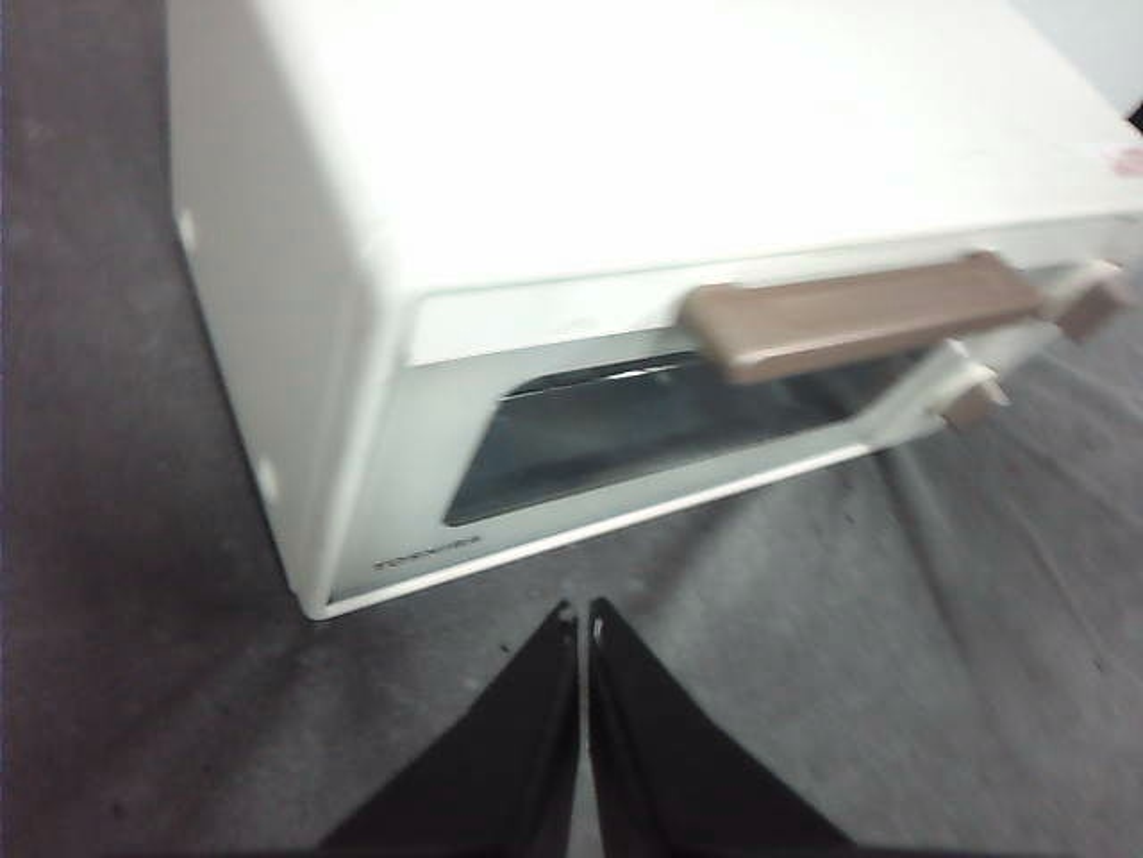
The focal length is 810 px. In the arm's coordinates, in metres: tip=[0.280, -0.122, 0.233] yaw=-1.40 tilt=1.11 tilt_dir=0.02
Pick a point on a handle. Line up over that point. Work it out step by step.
Handle: pixel (772, 331)
Where the gripper would land: below the image
Gap right in the image: about 0.052 m
Gap up in the image: about 0.098 m
Image right, in the arm's axes = (cos(yaw), sin(yaw)) = (cos(-1.40), sin(-1.40)) = (0.170, -0.985)
Image up, in the arm's axes = (-sin(yaw), cos(yaw)) = (0.985, 0.170)
Move = gap right * image right + gap up * image up = 0.052 * (0.170, -0.985) + 0.098 * (0.985, 0.170) = (0.105, -0.035) m
Goal = tip + move = (0.280, -0.122) + (0.105, -0.035) = (0.385, -0.157) m
Length of the move = sqrt(0.105^2 + (-0.035)^2) = 0.111 m
Lined up before moving (within 0.02 m)? 0.111 >= 0.02, so no
